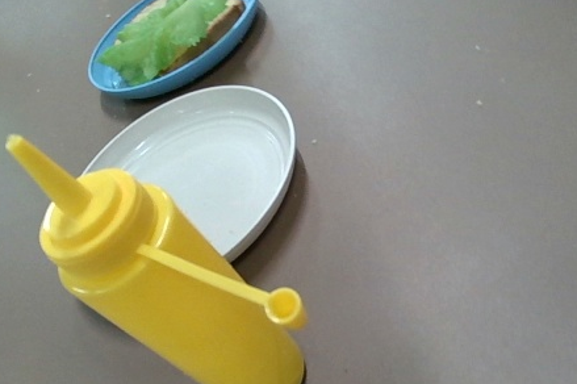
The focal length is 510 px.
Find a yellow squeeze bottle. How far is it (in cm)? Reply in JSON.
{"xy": [128, 254], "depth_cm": 15.9}
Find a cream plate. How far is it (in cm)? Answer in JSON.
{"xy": [218, 145], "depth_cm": 40.2}
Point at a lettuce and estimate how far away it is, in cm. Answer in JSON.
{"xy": [151, 42], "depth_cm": 48.2}
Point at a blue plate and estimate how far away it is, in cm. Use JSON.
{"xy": [105, 76], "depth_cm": 52.6}
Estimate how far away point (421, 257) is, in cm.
28.5
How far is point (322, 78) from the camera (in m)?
0.412
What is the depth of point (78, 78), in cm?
59.4
